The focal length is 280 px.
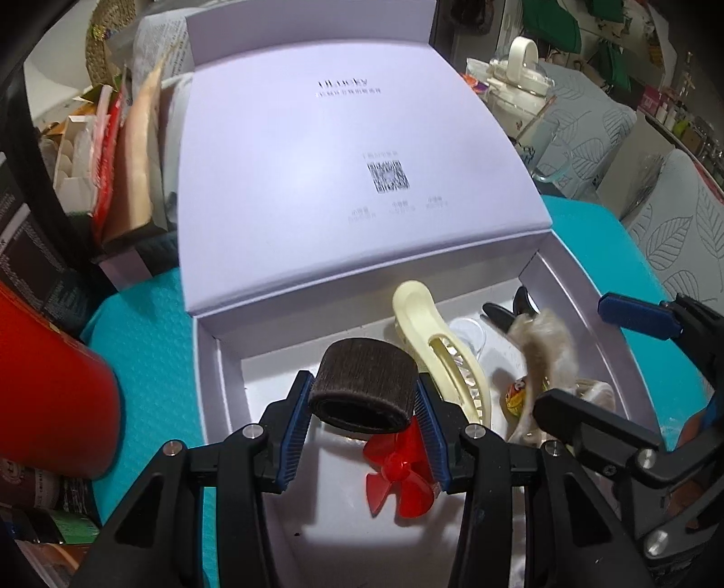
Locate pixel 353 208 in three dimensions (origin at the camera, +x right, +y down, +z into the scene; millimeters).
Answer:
(-3, -46, 126)

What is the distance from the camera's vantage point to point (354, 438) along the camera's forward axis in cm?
13.6

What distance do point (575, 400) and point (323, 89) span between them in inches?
8.33

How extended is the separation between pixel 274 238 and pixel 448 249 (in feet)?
0.276

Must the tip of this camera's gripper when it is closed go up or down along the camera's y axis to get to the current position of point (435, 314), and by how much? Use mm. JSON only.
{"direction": "up", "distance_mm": 31}

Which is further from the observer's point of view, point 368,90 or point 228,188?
point 368,90

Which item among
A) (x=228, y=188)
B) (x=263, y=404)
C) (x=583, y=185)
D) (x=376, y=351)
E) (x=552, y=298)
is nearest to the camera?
(x=376, y=351)

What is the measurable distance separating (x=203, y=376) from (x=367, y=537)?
0.375 ft

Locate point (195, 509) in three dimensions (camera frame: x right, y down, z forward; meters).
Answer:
(-0.046, 0.057, 0.051)

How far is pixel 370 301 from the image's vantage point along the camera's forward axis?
0.147 m

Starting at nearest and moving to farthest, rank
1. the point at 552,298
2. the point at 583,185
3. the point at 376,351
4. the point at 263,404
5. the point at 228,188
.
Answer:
1. the point at 376,351
2. the point at 228,188
3. the point at 263,404
4. the point at 552,298
5. the point at 583,185

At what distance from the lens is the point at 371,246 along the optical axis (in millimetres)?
124

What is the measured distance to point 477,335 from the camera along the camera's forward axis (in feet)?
0.553

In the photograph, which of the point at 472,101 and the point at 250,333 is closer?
the point at 250,333

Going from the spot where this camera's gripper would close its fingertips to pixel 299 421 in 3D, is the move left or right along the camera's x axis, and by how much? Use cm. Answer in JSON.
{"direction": "left", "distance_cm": 2.0}

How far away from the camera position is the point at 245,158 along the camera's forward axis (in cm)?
12.3

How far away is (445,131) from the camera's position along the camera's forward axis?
0.146 metres

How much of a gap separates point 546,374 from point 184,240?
17.9 centimetres

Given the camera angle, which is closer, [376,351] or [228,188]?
[376,351]

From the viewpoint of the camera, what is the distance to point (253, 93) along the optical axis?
0.133 meters

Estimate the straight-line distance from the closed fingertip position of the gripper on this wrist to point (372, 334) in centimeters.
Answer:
4.0

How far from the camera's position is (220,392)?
4.40 inches

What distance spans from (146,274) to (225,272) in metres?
0.121

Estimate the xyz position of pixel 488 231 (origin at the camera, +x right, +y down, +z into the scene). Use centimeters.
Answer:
(7.0, -4.1, 13.7)

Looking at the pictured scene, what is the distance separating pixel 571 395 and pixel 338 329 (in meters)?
0.125

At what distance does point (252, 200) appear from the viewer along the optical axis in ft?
0.394

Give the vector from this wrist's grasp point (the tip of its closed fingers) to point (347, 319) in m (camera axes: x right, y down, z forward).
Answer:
(-0.007, -0.027, 0.024)
